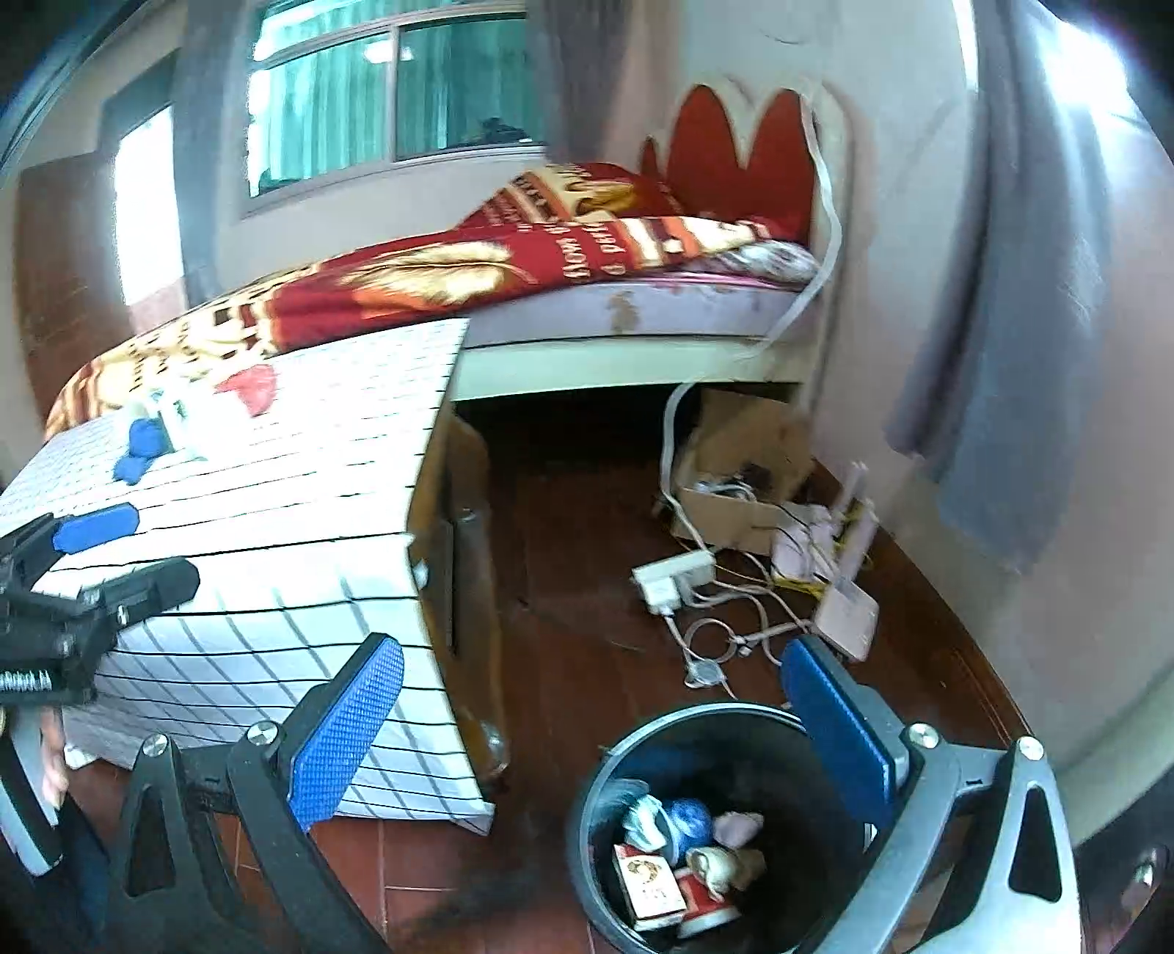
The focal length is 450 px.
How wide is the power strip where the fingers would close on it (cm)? approx. 8.3 centimeters
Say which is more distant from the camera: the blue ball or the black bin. the blue ball
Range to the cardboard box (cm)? approx. 98.8 centimeters
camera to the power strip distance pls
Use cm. approx. 72.4 centimeters
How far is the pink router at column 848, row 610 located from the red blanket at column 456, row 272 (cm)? approx. 86.0 centimeters
